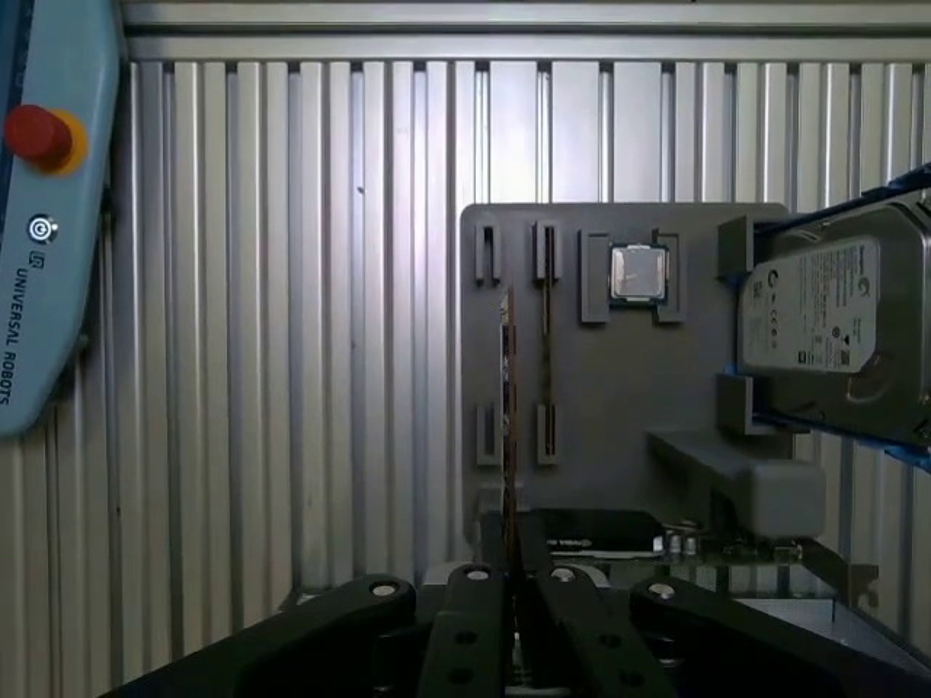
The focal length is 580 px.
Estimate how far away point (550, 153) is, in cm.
36.1
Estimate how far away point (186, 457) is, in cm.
36.7
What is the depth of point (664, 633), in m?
0.108
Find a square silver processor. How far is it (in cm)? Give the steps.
Position in the image: (637, 265)
Endpoints: (637, 245), (637, 301)
Size in the image = 301 - 245 = 56 px
True size ≈ 3.4 cm
Distance = focal length × true size / size in the image = 580 × 3.4 / 56 = 35.2 cm
